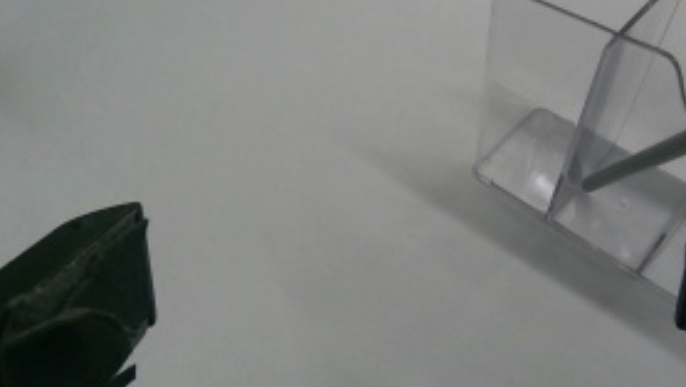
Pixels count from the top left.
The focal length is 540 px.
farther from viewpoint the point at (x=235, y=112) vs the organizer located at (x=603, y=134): the point at (x=235, y=112)
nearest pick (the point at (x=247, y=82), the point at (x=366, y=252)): the point at (x=366, y=252)
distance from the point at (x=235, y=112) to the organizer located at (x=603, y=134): 19.0 centimetres
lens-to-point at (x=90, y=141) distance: 29.6 centimetres
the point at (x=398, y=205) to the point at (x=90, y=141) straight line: 17.3 centimetres
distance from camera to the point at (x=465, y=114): 27.6 centimetres
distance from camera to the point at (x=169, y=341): 22.1 centimetres
